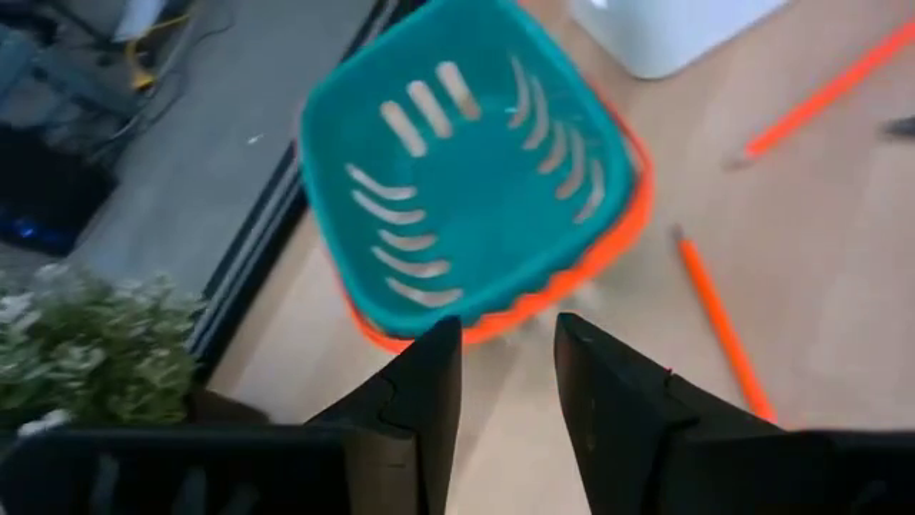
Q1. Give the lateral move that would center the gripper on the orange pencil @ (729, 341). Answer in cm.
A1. 13.5 right

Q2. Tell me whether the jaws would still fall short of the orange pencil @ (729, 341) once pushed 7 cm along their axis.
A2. yes

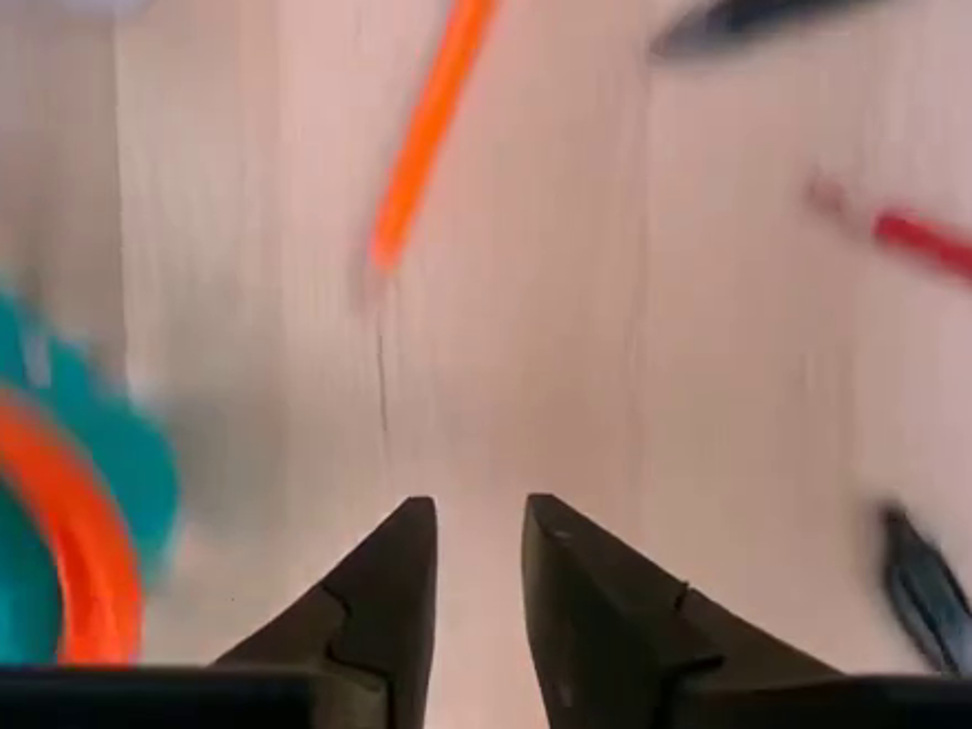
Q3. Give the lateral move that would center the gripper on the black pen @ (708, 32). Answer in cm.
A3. 5.5 right

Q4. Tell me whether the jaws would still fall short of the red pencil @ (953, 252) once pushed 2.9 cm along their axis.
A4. yes

